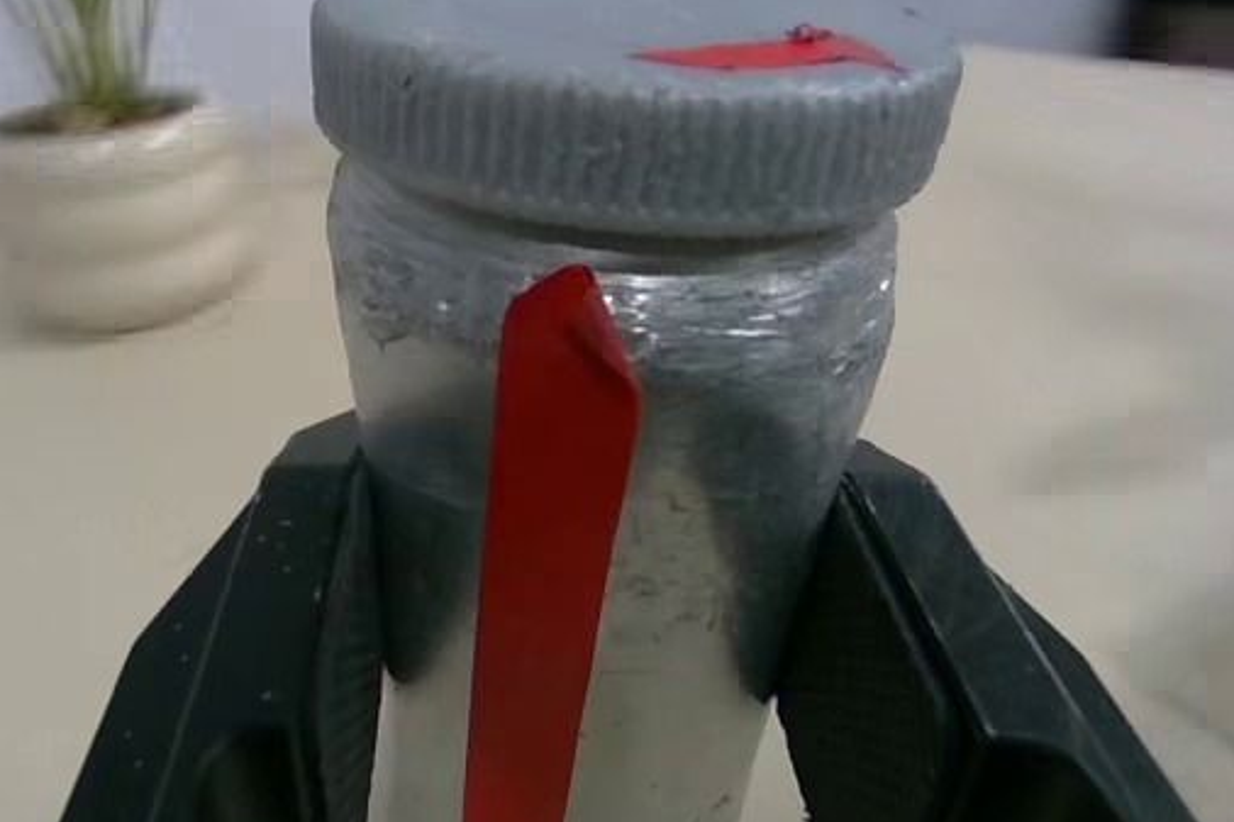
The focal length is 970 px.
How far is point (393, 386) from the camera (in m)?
0.069
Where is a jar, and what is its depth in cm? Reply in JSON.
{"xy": [501, 120], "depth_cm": 5.7}
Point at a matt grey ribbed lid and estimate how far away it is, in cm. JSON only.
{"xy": [481, 74], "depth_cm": 5.7}
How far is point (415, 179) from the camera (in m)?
0.062
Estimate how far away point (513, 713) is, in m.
0.073
